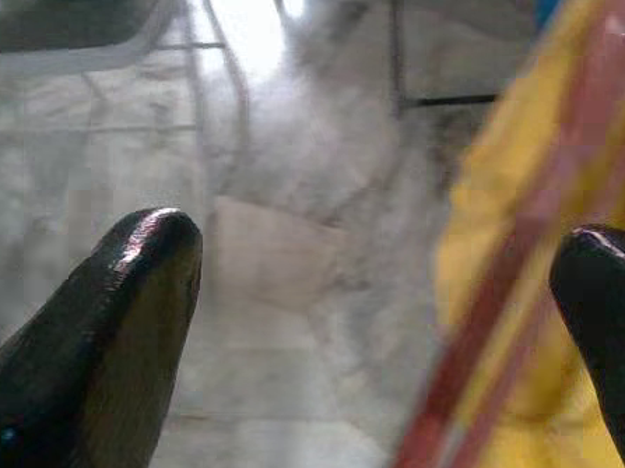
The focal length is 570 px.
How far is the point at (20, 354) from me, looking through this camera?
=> It's 2.5 inches away.
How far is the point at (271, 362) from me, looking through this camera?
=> It's 38.4 inches away.
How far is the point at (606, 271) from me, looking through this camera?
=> It's 3.3 inches away.
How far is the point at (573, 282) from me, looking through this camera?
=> It's 3.7 inches away.
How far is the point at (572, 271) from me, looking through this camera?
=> It's 3.7 inches away.
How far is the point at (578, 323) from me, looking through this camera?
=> It's 3.7 inches away.
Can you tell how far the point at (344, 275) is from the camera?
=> I'd say 41.9 inches.
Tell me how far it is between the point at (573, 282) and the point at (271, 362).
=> My estimate is 35.9 inches.
